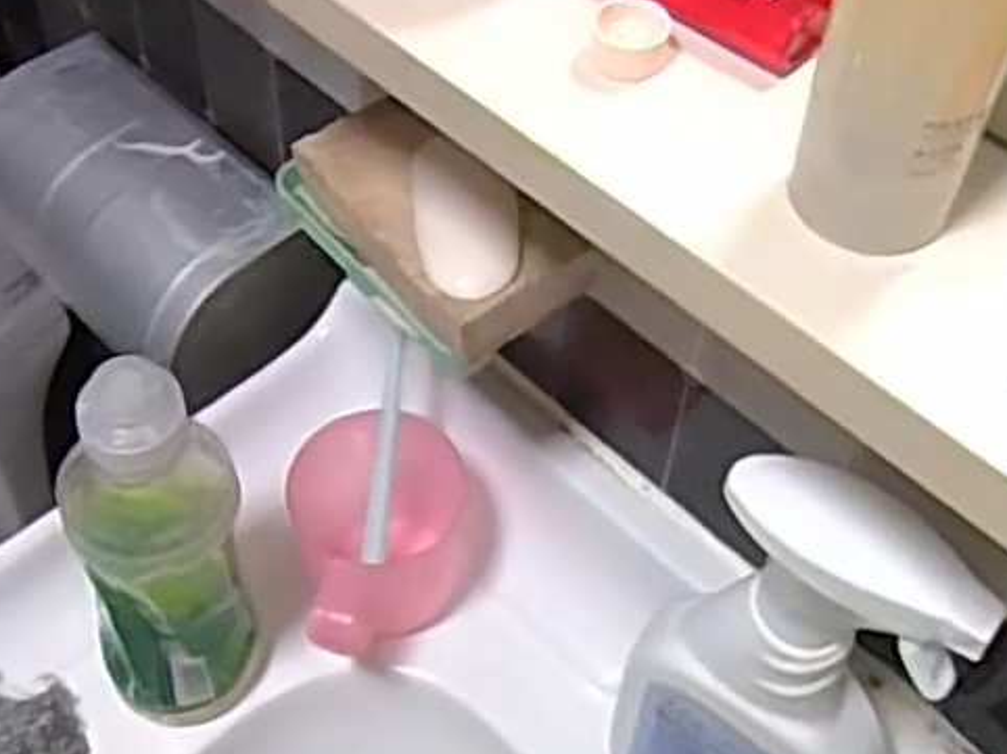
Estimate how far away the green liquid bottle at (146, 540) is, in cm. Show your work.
Edge pixels: (108, 359), (218, 716)
True span: about 16.4 cm
Apparent span = sqrt((218 - 108)^2 + (716 - 359)^2) = 374 px
Focal length: about 1330 px
Depth = focal length * true span / apparent span = 1330 * 16.4 / 374 = 58.3 cm
